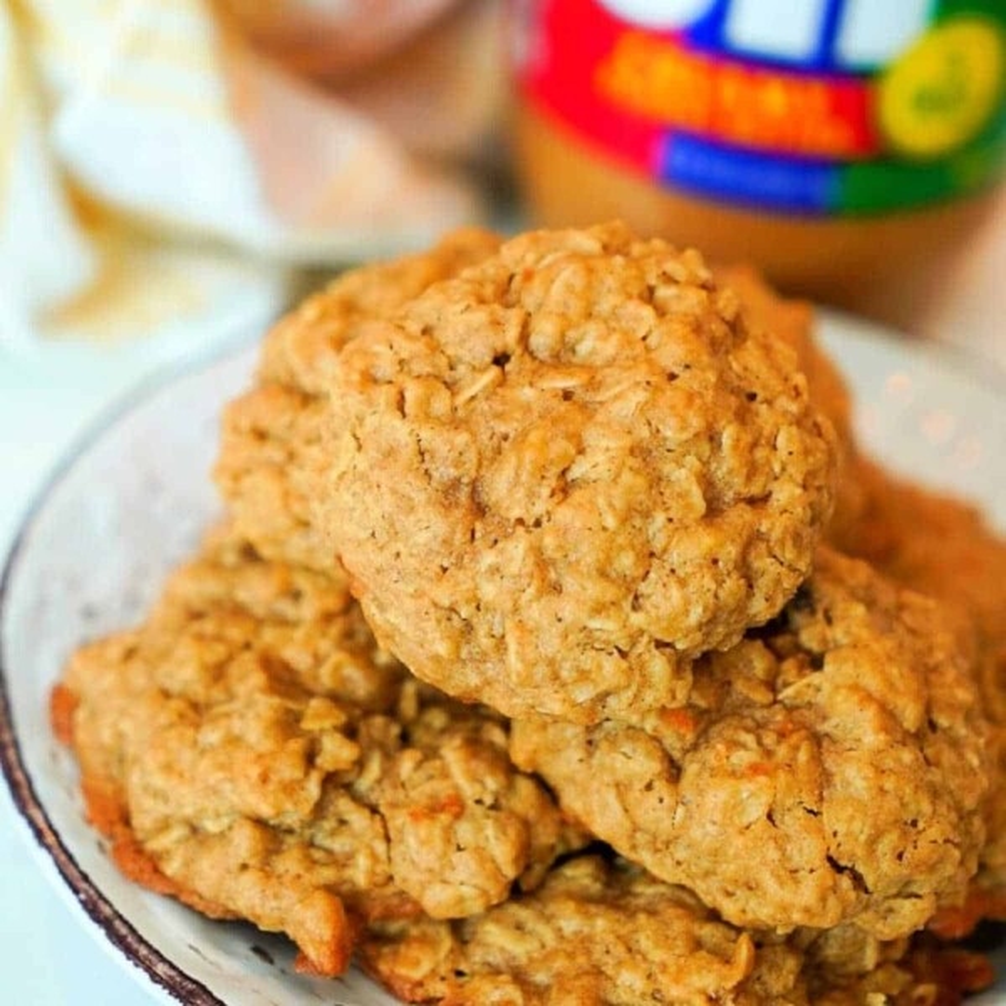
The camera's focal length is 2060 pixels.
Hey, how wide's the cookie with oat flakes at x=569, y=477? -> About 6.1 cm, judging by the image.
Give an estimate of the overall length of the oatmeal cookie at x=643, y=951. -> It comes to about 7.9 cm.
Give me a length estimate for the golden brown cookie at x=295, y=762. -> It's about 6.6 cm long.
